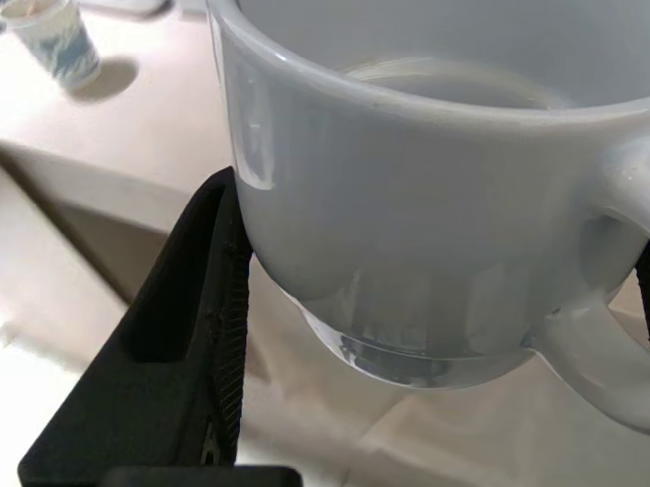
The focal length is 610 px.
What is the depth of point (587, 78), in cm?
12.5
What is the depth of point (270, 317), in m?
0.893
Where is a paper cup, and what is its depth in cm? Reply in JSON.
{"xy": [49, 32], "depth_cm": 59.6}
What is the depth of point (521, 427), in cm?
76.4
